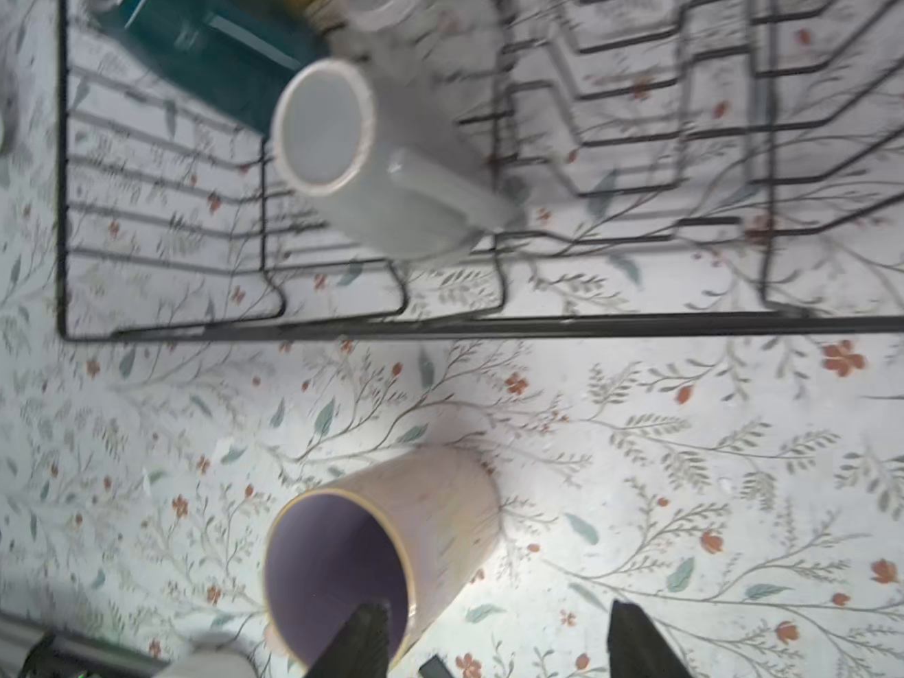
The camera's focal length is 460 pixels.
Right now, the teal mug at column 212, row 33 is 308 mm from the gripper tips.
